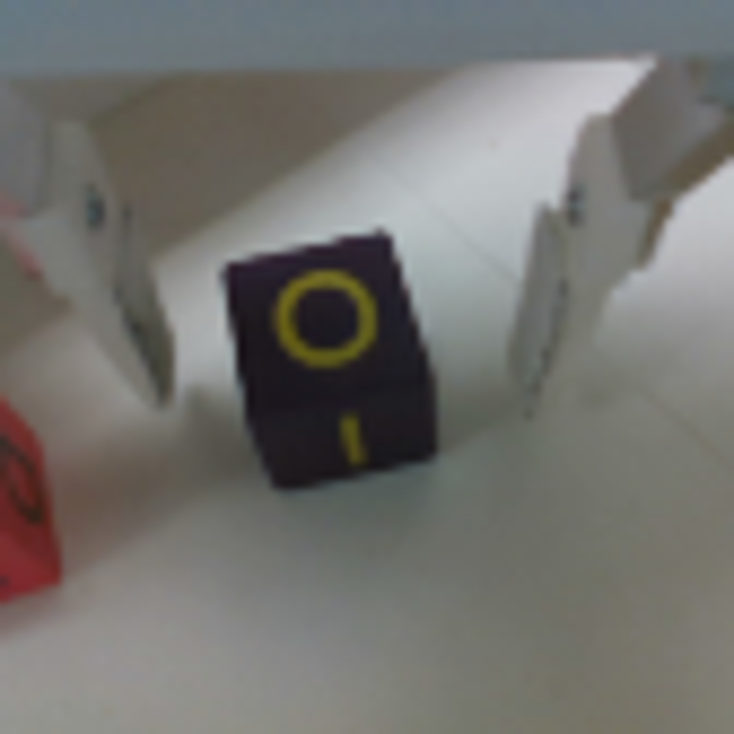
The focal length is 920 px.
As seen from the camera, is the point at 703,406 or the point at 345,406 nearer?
the point at 345,406

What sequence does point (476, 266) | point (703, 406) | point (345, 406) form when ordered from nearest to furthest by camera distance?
point (345, 406)
point (703, 406)
point (476, 266)

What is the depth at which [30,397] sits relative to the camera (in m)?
0.21

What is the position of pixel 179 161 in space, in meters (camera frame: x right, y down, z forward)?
(-0.052, -0.055, 0.245)

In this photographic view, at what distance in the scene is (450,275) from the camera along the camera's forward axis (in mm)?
219

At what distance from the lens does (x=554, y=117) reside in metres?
0.24

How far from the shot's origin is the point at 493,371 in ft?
0.67

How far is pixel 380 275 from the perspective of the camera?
0.18m

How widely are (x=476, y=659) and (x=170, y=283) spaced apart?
11.4cm

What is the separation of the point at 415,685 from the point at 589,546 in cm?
4.4

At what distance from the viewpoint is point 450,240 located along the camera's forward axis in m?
0.23

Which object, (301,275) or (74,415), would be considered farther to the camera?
(74,415)

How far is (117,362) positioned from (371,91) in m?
0.11

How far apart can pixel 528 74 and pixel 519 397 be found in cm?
10.2

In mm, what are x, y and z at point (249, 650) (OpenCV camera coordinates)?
(-24, 54, 176)

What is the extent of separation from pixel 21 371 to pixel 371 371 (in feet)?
0.31

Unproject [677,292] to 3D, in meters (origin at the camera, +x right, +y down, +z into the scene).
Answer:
(0.069, -0.017, 0.211)

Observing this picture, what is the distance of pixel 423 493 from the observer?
7.48 inches

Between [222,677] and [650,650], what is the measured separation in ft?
0.26

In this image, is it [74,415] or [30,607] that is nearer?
[30,607]

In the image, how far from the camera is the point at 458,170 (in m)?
0.24

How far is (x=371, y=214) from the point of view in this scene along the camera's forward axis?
9.09 inches

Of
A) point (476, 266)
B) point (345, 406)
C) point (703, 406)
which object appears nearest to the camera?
point (345, 406)
